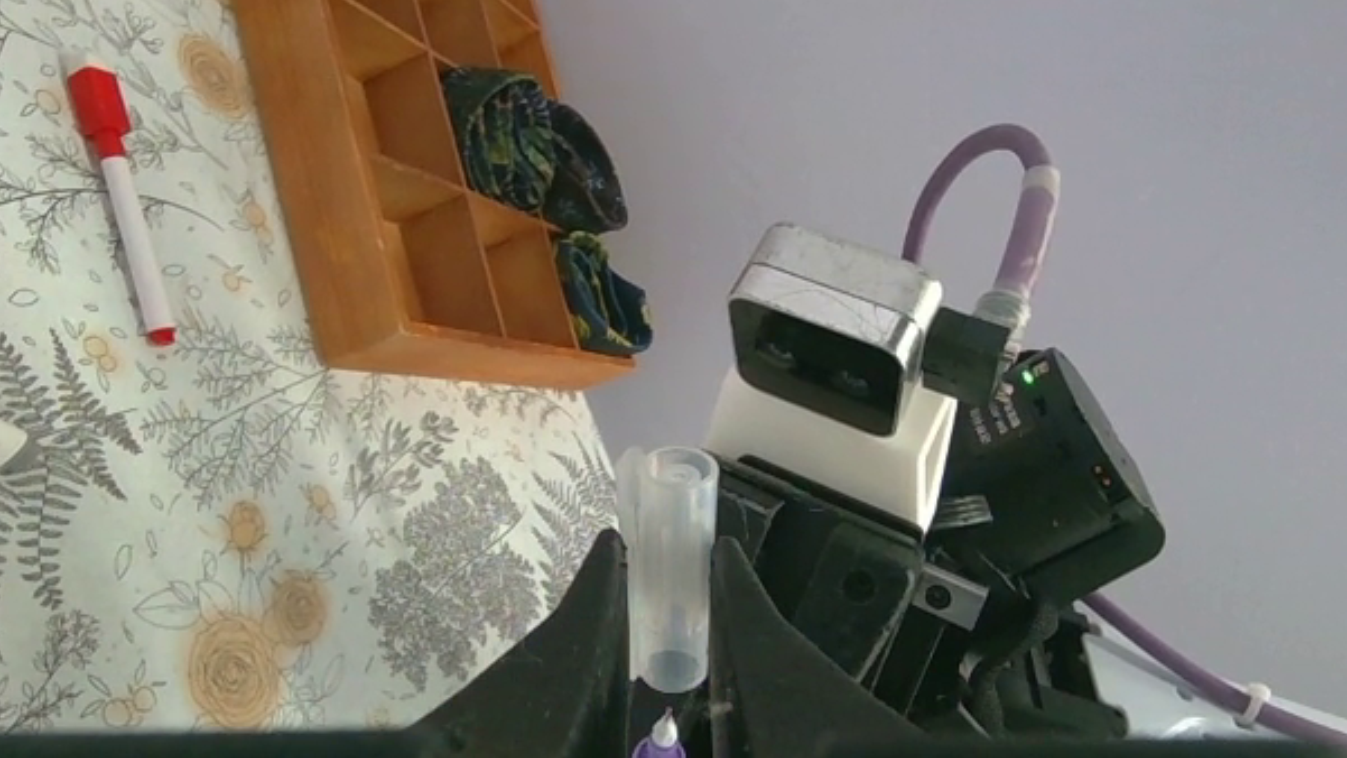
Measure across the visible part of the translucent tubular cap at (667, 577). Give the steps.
True size ≈ 3.7 cm
Endpoints: (667, 449), (667, 691)
Size in the image = 691 − 449 = 242 px
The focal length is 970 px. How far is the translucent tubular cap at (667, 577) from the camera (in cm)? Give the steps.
Depth = focal length × true size / size in the image = 970 × 3.7 / 242 = 14.8 cm
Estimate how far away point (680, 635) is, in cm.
14.4
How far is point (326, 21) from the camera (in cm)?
43.6
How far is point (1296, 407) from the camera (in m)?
0.642
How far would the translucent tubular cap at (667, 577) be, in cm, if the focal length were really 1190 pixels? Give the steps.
Depth = focal length × true size / size in the image = 1190 × 3.7 / 242 = 18.2 cm
